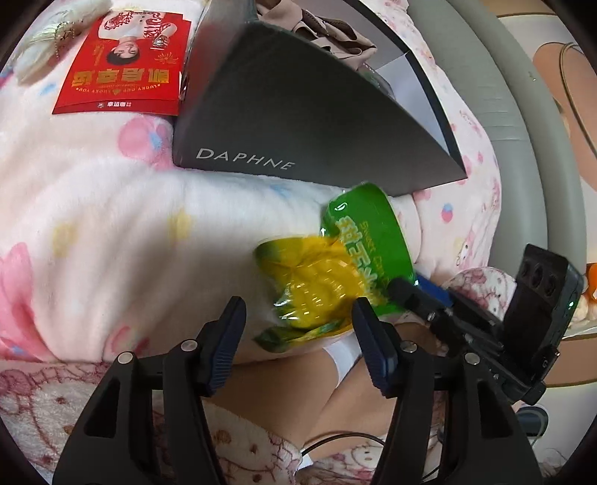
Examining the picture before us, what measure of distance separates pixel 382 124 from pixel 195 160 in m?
0.111

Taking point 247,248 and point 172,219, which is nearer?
point 172,219

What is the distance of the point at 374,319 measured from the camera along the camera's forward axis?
9.4 cm

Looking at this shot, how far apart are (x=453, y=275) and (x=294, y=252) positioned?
1.103 ft

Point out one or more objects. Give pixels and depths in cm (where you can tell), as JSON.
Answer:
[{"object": "red card", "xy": [123, 63]}, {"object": "bed blanket", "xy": [112, 224], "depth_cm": 8.8}, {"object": "corn packet", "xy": [336, 272], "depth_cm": 13.7}, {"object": "dark box", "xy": [299, 123], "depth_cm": 10.7}]

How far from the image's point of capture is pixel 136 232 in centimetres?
9.6

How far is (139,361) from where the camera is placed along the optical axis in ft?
0.215

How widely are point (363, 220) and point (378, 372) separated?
0.116 metres

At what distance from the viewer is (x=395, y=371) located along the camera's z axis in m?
0.067

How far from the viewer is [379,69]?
29.2cm

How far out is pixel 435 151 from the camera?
0.149m

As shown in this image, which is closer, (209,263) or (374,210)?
(209,263)

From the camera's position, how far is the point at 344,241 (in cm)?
16.9

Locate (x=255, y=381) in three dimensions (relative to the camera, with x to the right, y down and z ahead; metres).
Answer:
(-0.028, 0.093, 0.135)

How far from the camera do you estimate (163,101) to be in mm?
107

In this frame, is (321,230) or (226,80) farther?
(321,230)

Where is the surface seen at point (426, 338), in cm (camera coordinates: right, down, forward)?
(13.5, 9.8, 19.8)

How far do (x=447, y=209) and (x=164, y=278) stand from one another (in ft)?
1.276
